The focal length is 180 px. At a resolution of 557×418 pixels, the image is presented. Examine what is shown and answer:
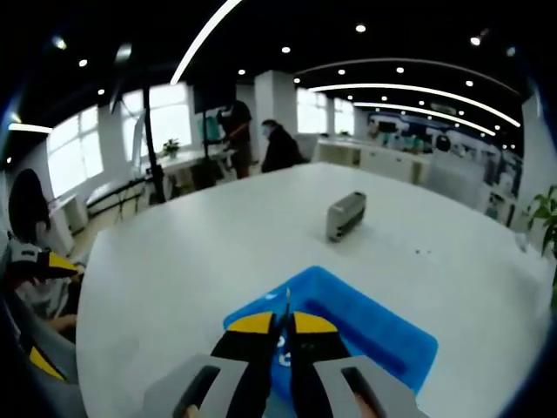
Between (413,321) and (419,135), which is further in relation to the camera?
(419,135)

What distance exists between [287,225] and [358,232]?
0.152 m

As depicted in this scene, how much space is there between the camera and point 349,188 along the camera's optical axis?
24.06 inches

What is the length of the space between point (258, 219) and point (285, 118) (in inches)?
142.50

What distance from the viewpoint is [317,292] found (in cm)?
20.3

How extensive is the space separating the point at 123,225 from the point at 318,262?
1.895ft

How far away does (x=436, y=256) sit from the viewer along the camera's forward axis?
26.5 cm

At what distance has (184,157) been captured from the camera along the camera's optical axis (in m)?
2.125

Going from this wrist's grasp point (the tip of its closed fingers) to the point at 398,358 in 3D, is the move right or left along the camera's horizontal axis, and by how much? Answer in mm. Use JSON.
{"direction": "right", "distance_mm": 120}

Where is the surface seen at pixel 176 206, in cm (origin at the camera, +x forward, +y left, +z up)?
(51.9, 33.4, 4.6)

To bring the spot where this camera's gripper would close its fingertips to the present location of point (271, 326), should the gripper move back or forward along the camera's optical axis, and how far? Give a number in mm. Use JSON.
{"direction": "back", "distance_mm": 41}

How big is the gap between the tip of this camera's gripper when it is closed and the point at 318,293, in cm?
9.1

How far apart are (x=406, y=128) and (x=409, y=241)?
5.050 metres

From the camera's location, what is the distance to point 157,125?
9.478ft

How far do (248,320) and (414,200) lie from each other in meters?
0.653

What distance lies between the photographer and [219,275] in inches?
10.37

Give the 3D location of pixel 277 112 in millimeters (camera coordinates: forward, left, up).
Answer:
(3179, 76, 2135)

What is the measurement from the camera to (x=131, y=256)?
29.3 cm

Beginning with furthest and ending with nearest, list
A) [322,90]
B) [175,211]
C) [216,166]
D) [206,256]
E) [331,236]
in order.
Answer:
[322,90]
[216,166]
[175,211]
[331,236]
[206,256]

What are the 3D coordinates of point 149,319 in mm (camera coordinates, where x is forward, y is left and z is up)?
(177, 180, -133)

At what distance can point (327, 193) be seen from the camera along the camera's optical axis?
56.5 centimetres

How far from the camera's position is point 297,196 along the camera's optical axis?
55.0cm

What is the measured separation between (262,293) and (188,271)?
0.439 ft

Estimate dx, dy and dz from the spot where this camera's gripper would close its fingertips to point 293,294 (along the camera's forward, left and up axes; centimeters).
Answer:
(6.6, -1.0, -1.9)

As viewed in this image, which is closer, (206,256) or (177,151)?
(206,256)

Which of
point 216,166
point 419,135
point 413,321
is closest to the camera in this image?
point 413,321

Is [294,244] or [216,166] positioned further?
[216,166]
